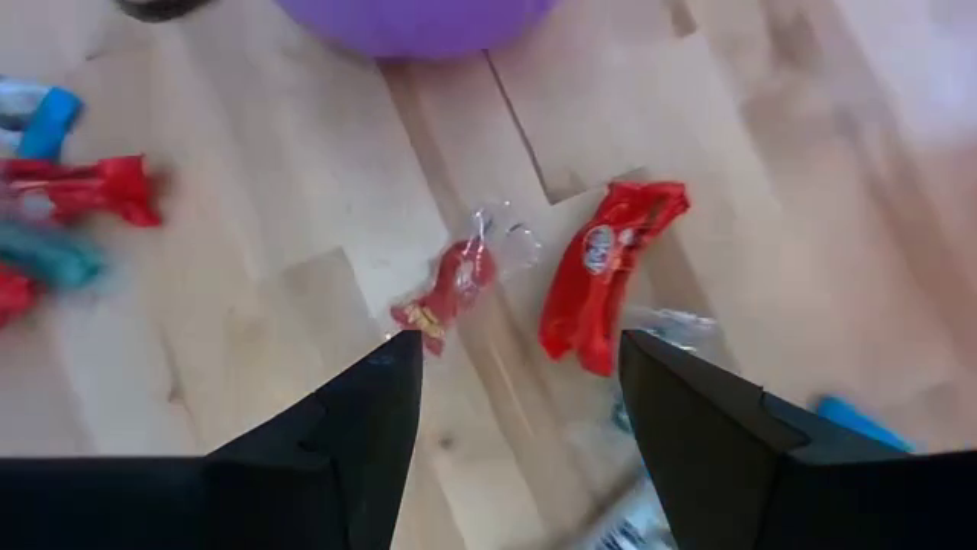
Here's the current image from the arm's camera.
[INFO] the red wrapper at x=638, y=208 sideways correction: right by 5 cm
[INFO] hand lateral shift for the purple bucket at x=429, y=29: left by 3 cm
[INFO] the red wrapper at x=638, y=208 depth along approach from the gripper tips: 9 cm
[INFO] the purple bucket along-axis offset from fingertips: 9 cm
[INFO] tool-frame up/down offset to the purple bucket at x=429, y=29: up by 7 cm
